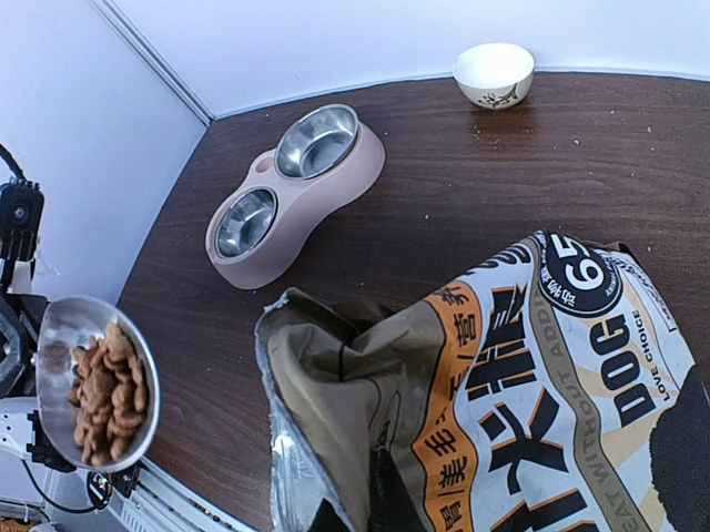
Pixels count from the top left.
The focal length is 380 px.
Query: For the log: distance between the surface at [480, 242] and the surface at [302, 57]? Use millimetres. Reply in plain English.
Result: Approximately 505 mm.
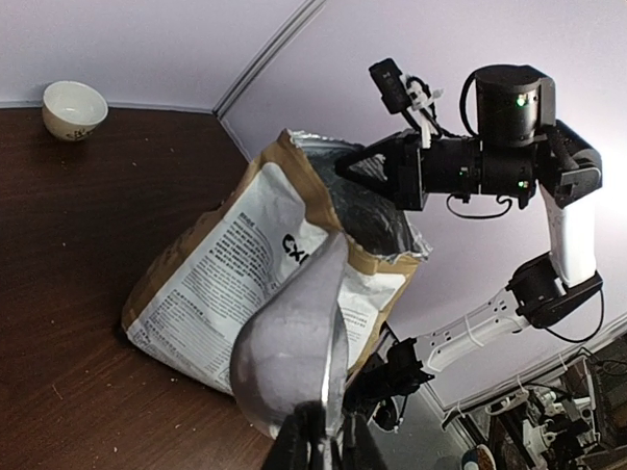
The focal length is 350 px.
Query: For the log: distance between the surface at [149, 302] and the surface at [435, 188]? Use millimetres. Reply in plain English.
Result: Approximately 307 mm.
